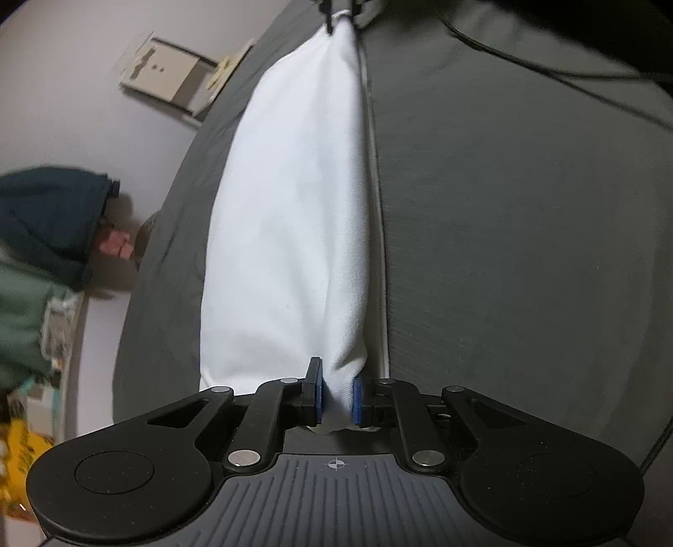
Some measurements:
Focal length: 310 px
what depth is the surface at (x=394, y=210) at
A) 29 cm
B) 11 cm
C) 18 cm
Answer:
C
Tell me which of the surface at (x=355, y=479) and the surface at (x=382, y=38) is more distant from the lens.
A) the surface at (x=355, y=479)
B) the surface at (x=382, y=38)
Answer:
B
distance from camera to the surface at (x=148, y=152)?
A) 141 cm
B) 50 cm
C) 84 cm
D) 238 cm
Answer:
A
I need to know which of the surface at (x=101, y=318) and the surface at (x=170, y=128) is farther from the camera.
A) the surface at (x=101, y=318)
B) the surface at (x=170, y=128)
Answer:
B
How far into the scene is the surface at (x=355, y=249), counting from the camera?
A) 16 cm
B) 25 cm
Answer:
A
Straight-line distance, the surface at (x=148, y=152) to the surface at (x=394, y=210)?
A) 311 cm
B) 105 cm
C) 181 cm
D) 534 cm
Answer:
C
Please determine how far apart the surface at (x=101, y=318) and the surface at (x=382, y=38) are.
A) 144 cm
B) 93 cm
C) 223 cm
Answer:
A
